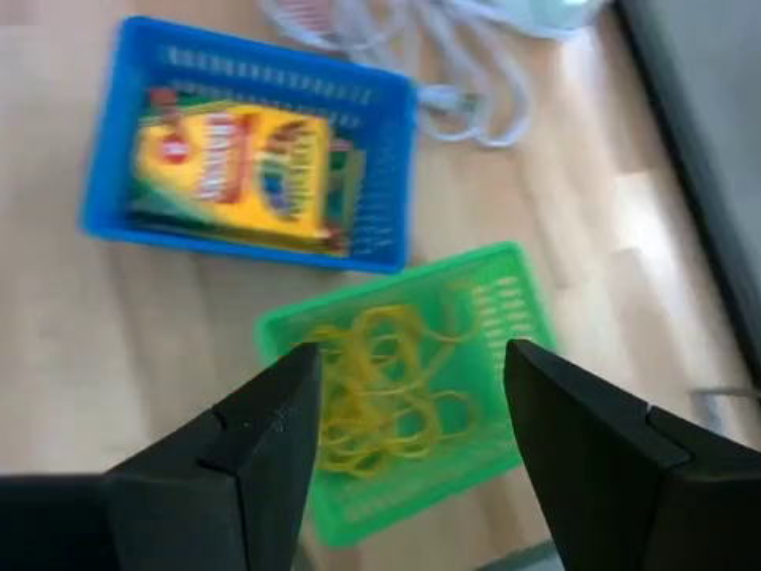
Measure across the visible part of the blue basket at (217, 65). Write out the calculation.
Physical span ≈ 15.1 cm
Opposite edges: (99, 123), (409, 179)
Span in the image = √((409 - 99)² + (179 - 123)²) = 315 px
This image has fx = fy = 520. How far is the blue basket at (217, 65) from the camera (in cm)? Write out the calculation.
Distance = focal length · physical span / span in the image = 520 · 15.1 / 315 = 24.9 cm
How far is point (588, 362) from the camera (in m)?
0.35
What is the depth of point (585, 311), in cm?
36.1
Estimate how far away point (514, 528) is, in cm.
32.1
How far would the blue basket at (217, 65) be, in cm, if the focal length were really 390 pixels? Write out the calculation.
Distance = focal length · physical span / span in the image = 390 · 15.1 / 315 = 18.7 cm
